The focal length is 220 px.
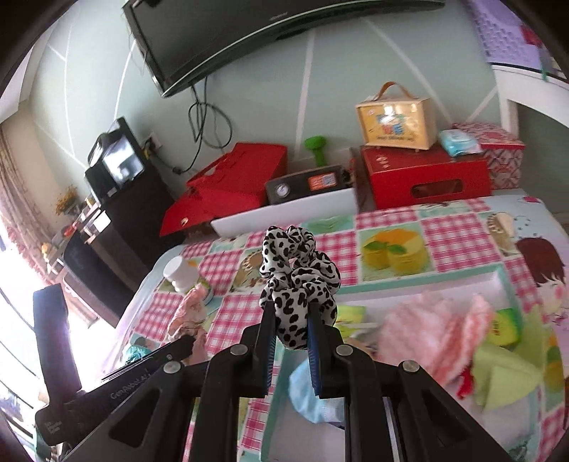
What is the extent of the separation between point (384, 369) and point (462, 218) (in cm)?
38.0

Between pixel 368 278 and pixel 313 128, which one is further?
pixel 313 128

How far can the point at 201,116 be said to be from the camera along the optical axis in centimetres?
67.1

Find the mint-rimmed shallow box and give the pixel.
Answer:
(500, 275)

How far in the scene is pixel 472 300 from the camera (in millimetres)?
185

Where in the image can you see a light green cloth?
[512,377]

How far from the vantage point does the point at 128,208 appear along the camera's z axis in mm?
666

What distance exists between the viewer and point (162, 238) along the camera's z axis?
0.786 meters

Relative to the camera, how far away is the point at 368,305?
0.272m

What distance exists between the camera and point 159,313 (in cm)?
43.2

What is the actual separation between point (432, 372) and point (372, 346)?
2.97 inches

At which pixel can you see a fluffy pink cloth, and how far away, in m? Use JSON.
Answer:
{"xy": [427, 327], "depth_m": 0.187}

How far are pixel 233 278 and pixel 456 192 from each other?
55.1cm

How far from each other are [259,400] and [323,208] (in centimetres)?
40.6

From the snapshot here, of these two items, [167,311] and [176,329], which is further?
[167,311]

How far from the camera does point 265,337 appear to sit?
9.0 centimetres

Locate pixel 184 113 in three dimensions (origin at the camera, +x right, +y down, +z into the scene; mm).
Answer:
(-418, -550, 677)

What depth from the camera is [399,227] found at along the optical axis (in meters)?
0.353

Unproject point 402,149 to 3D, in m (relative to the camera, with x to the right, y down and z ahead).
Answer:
(0.317, -0.280, 0.501)

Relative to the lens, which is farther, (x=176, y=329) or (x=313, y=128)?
(x=313, y=128)

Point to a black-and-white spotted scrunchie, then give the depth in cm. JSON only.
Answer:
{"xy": [299, 277], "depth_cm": 12.4}
